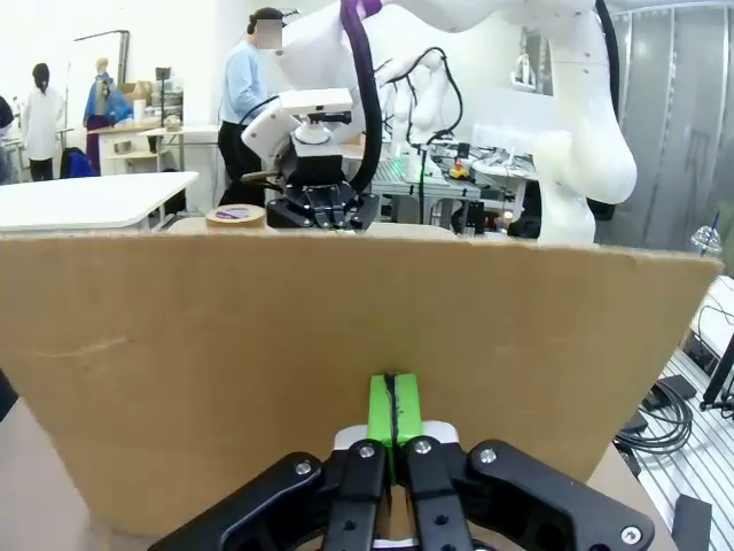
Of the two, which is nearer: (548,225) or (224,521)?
(224,521)

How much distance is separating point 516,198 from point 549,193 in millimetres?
1549

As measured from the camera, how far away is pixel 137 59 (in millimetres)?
3428

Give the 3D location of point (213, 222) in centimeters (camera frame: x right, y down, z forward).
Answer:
(-28.2, -12.1, 77.5)

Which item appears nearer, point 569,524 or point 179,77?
point 569,524

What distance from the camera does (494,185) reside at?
218.1cm

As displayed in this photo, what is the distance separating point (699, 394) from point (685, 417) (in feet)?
0.469

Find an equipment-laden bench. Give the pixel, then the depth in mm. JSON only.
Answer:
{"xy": [434, 185], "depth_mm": 2130}

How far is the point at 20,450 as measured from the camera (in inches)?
10.05

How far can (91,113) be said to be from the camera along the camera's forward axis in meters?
3.458

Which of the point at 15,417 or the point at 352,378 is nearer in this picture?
the point at 352,378

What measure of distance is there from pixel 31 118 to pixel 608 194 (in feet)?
15.916

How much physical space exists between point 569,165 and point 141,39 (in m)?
4.404

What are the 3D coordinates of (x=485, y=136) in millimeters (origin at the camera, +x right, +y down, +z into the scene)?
(871, -1012, 2634)

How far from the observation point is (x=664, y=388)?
0.578 meters

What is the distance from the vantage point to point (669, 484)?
406 millimetres

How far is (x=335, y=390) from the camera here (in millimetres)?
154

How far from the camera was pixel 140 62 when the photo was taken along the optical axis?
11.308 feet
